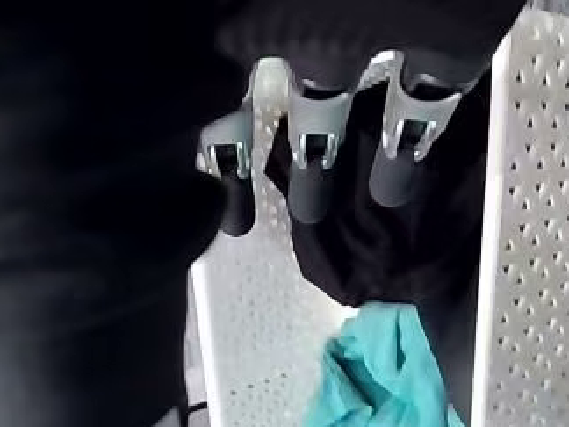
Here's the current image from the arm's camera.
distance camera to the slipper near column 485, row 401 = not found
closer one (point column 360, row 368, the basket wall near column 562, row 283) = the basket wall near column 562, row 283
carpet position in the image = not in the image
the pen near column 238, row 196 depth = not found
